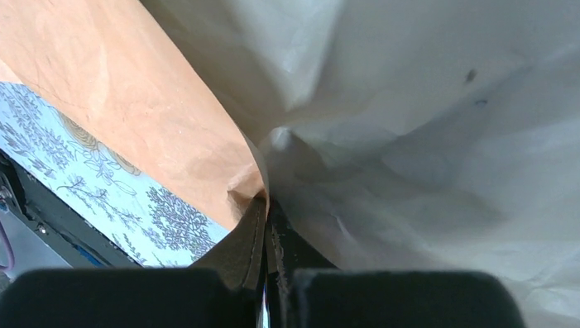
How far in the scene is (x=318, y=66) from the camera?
0.107 m

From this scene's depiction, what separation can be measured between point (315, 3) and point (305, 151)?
48 mm

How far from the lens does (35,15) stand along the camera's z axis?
15.7cm

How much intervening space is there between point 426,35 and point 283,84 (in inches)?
1.80

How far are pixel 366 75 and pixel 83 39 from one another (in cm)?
12.4

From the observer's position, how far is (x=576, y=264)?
0.327 ft

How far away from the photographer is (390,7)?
8.9 centimetres

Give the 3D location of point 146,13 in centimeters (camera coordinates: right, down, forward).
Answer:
(-5.3, -5.5, 12.7)

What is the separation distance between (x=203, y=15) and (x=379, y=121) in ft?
0.222

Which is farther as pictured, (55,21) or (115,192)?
(115,192)

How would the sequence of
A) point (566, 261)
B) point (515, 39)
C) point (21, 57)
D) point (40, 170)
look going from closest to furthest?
point (515, 39) < point (566, 261) < point (21, 57) < point (40, 170)

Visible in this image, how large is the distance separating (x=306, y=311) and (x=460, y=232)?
0.315ft

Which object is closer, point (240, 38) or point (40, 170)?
point (240, 38)

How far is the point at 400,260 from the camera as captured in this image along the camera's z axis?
130 mm

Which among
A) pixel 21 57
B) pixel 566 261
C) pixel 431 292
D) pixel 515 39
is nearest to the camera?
pixel 431 292

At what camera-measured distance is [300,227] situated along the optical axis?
5.78 inches

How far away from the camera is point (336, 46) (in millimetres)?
102

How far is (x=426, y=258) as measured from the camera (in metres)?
0.124

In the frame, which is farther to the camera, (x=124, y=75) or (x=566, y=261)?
(x=124, y=75)

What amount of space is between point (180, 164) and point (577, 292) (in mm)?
144

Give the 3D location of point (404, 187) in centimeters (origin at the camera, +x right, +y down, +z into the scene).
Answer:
(3.6, 0.7, 11.4)

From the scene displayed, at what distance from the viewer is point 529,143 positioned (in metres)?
0.090

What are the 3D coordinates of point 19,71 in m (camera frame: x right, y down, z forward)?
(-0.151, -0.052, 0.189)
